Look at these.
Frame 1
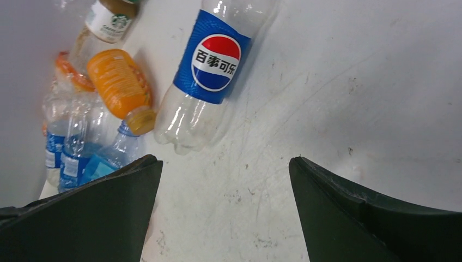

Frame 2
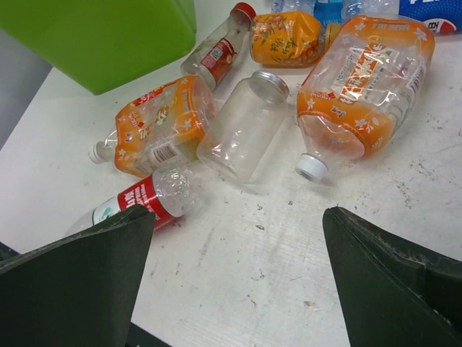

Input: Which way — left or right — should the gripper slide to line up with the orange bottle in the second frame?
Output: right
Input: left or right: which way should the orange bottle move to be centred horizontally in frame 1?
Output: right
